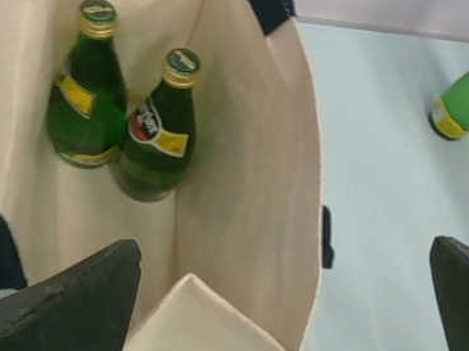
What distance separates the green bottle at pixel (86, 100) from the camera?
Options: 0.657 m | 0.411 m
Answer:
0.411 m
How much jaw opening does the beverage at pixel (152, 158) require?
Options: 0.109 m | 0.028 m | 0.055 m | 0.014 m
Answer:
0.055 m
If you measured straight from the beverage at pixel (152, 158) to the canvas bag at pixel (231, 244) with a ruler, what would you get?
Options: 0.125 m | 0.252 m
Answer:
0.125 m
